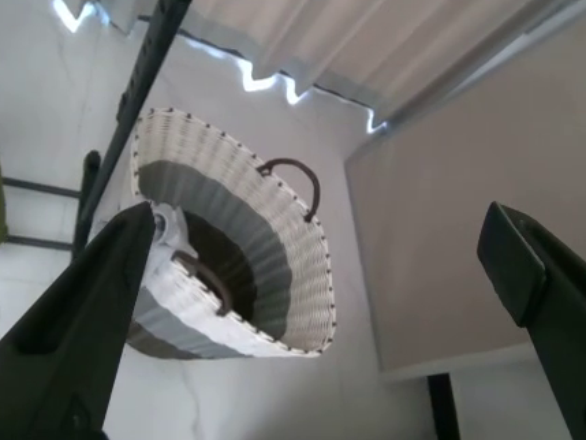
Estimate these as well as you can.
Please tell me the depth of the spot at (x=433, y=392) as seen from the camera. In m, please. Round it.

1.5 m.

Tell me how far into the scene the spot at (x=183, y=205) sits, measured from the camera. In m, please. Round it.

1.1 m.

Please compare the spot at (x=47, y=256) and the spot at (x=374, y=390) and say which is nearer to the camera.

The spot at (x=47, y=256).

